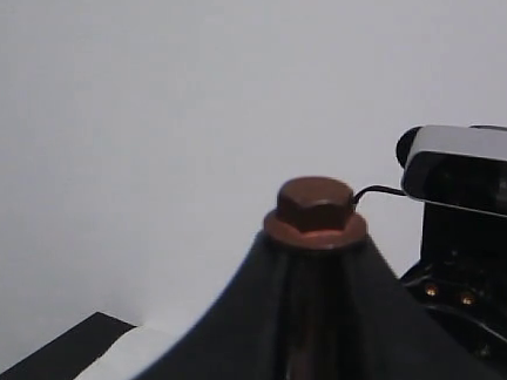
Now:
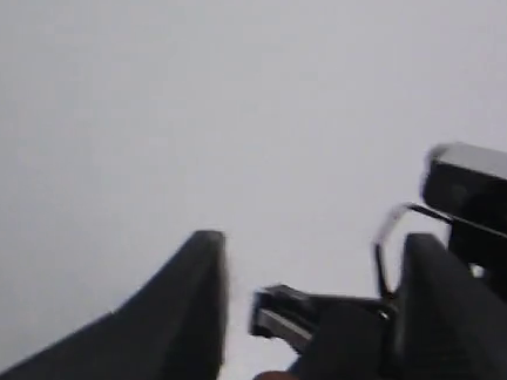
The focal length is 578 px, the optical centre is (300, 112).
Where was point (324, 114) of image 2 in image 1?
[256, 85]
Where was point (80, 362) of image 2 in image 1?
on the gripper
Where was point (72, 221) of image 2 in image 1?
[6, 223]
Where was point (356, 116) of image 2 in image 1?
[288, 85]
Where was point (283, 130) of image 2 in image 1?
[216, 106]
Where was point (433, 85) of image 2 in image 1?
[361, 45]
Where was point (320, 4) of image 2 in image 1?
out of view
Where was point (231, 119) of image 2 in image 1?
[161, 100]
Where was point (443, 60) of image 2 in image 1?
[368, 19]
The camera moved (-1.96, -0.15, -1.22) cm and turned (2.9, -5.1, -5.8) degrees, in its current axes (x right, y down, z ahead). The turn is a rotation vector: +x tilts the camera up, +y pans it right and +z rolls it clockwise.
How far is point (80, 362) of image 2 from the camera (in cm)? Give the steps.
Same point in image 1: it moves with the camera, so can't triangulate
Depth by eye ≈ 7.1 cm
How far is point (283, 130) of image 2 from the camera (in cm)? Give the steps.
Same point in image 1: (216, 106)
Lens distortion: small
With the camera's turn undone = (216, 106) rotated by (-2.9, 5.1, 5.8) degrees = (267, 129)
Shift in x = 267 - 283 = -16 px
Pixels from centre = 267 - 300 = -33 px
Depth = (focal length · move right - pixels from centre · move ahead) / shift = (578 · (-1.96) - (-33) · (-1.22)) / (-16) = (-1132.88 - 40.26) / (-16) = -1173.14 / (-16) = 73.3 cm
